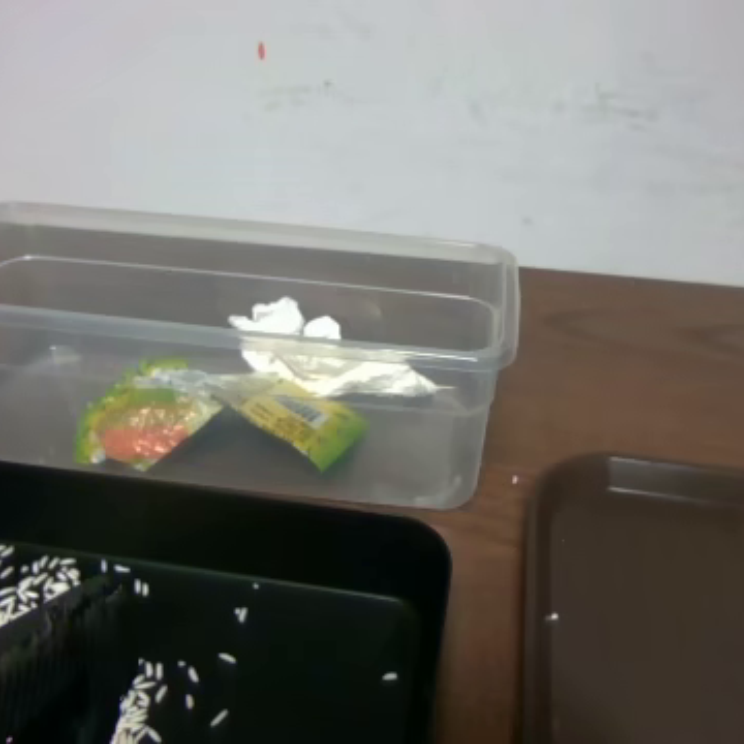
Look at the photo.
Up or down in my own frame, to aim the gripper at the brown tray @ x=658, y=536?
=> Down.
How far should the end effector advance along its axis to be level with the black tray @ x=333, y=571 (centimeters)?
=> Approximately 15.2 cm.
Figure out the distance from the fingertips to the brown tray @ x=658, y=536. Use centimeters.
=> Roughly 26.9 cm.
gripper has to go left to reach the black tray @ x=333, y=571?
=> Yes.
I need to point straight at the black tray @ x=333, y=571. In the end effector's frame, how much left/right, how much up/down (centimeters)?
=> Left by 4.6 cm, down by 13.3 cm.
